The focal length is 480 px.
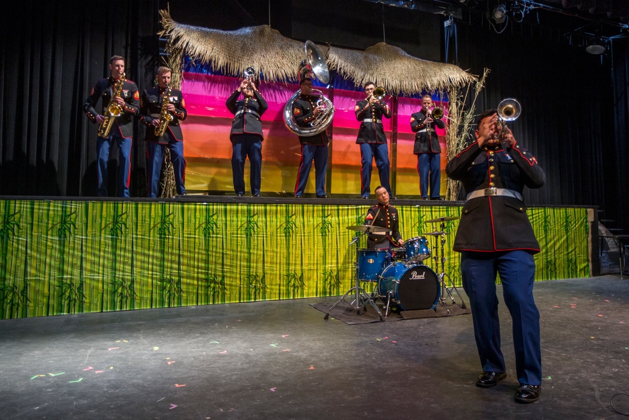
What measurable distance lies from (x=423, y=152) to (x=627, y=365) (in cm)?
494

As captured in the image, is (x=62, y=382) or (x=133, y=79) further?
(x=133, y=79)

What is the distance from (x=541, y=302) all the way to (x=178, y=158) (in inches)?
195

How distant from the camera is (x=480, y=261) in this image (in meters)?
2.91

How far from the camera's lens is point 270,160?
27.2ft

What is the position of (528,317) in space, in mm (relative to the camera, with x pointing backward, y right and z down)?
(-2723, 1212, 609)

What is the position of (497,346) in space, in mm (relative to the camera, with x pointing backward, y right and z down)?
(-2951, 1121, 833)

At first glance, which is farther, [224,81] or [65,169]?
[224,81]

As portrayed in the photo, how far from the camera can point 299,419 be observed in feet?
7.96

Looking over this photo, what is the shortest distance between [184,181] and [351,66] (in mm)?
3580

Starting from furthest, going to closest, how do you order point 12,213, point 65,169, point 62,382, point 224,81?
point 224,81, point 65,169, point 12,213, point 62,382

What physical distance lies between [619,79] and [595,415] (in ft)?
37.0

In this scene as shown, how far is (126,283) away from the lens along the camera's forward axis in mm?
5426

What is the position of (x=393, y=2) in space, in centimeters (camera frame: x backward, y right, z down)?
(-866, 142, -373)

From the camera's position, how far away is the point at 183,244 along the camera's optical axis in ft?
18.7

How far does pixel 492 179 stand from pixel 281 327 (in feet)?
8.46

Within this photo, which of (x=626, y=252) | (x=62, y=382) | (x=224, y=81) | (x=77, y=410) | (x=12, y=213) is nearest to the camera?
(x=77, y=410)

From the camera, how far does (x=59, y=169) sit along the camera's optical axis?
6.76 meters

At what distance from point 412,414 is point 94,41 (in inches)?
271

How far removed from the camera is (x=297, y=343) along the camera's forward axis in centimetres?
401

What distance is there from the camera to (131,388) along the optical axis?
9.53 feet

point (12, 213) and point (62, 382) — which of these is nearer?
point (62, 382)

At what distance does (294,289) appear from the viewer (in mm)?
6250
